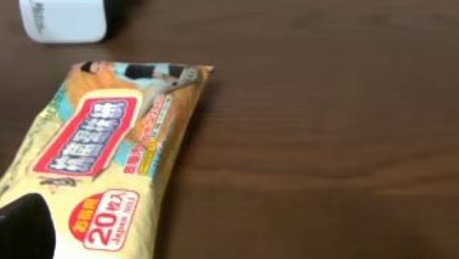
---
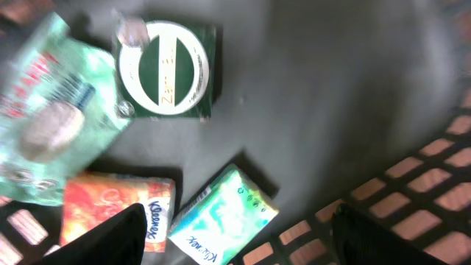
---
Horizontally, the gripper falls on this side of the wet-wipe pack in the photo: right
